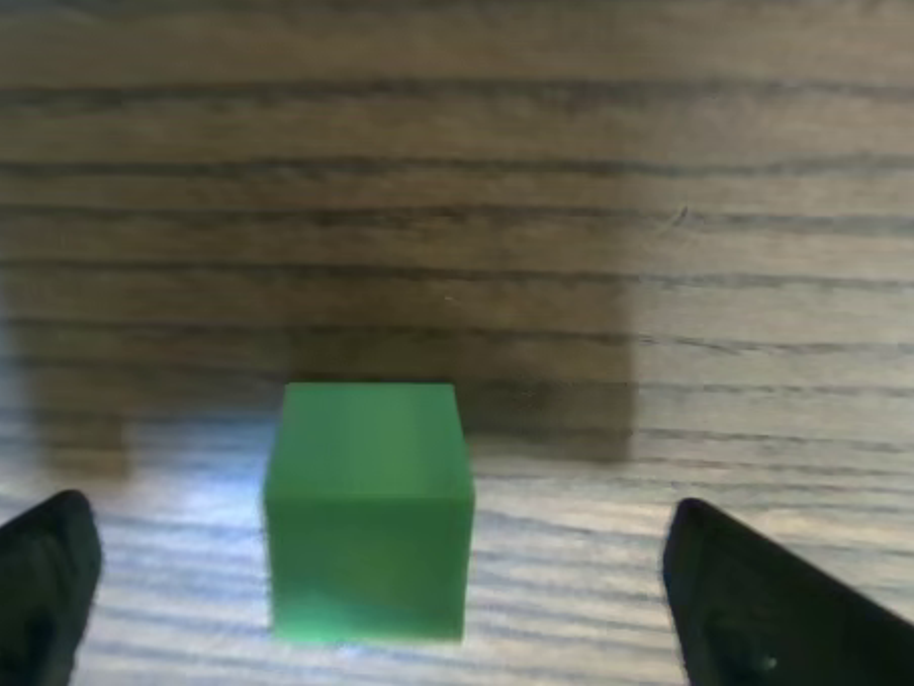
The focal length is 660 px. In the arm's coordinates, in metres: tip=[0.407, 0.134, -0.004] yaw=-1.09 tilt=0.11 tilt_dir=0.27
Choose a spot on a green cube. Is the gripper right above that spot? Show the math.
Green cube: at (364, 508)
Spot straight below the gripper: (379, 532)
Gap right in the image ≈ -0.002 m
Gap up in the image ≈ 0.015 m
Image right, in the arm's axes = (cos(yaw), sin(yaw)) = (cos(-1.09), sin(-1.09)) = (0.462, -0.887)
Image up, in the arm's axes = (-sin(yaw), cos(yaw)) = (0.887, 0.462)
Move = gap right * image right + gap up * image up = -0.002 * (0.462, -0.887) + 0.015 * (0.887, 0.462) = (0.012, 0.009) m
Target = tip + move = (0.407, 0.134) + (0.012, 0.009) = (0.419, 0.143) m
Length of the move = sqrt(0.012^2 + 0.009^2) = 0.015 m
Lined up (within 0.02 m)? 0.015 < 0.02, so yes
